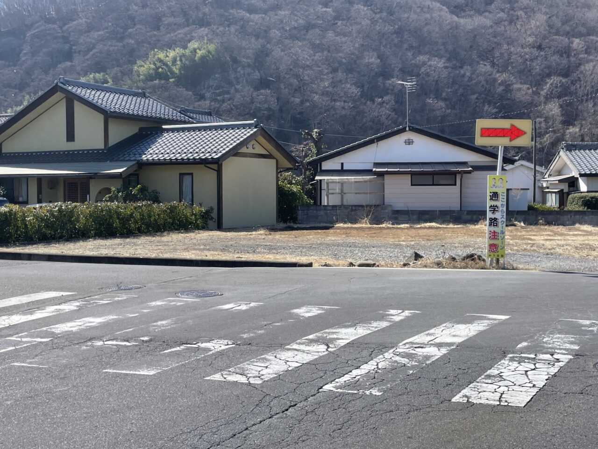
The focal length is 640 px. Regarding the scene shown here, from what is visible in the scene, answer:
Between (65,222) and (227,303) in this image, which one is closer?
(227,303)

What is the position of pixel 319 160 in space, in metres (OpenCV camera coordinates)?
(1.13, -3.45, 34.91)

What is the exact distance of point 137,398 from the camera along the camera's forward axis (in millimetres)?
4992

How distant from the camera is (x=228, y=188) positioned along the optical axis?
25.8 metres

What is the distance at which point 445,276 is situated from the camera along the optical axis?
11.7 meters

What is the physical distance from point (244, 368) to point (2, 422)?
2026mm

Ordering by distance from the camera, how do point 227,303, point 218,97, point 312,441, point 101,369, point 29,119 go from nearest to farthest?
1. point 312,441
2. point 101,369
3. point 227,303
4. point 29,119
5. point 218,97

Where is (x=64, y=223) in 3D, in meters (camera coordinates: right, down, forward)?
(-6.80, -0.02, 18.72)

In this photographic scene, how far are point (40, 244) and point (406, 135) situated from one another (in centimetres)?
2185

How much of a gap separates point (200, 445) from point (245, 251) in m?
11.8

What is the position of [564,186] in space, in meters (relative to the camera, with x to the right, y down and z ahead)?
(17.38, -2.49, 42.19)

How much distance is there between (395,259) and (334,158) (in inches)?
823

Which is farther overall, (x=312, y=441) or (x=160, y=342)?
(x=160, y=342)

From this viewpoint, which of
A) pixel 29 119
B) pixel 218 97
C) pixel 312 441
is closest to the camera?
pixel 312 441

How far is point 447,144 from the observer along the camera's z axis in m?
33.8

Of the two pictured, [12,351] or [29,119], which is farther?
[29,119]

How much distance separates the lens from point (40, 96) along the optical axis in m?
28.6

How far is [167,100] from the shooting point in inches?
2576

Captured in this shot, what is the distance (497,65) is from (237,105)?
31.9m

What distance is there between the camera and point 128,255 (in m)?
14.6

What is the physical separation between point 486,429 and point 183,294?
6.33m

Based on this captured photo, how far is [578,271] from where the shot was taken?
12.4 meters

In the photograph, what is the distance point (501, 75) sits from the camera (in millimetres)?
74188
